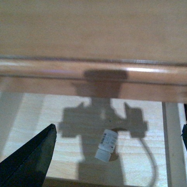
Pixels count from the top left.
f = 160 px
need to line up on the bottle located at [106, 145], how much each way
A: left 7 millimetres and down 168 millimetres
B: left 7 millimetres and up 168 millimetres
A
Going 300 millimetres along the direction the fingers point: short of the bottle located at [106, 145] still?
A: Yes
B: No
B
